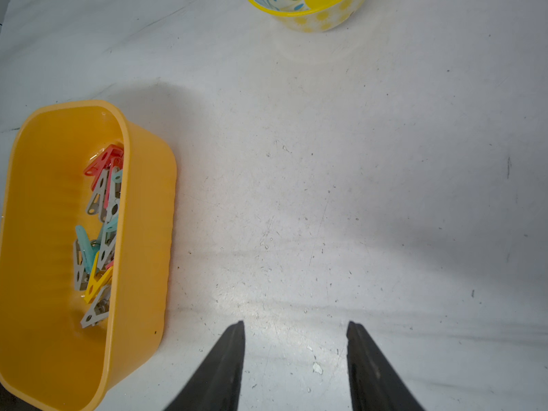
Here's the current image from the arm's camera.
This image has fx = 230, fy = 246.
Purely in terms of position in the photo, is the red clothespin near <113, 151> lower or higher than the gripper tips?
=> In the photo, the red clothespin near <113, 151> appears higher than the gripper tips.
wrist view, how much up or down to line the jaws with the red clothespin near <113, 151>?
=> A correction of 2.1 cm up.
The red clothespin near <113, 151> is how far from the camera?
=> The depth is 26.7 cm.
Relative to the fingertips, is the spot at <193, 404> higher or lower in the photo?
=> The spot at <193, 404> is lower in the photo.
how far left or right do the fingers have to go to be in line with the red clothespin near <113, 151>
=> Roughly 21.6 cm left.
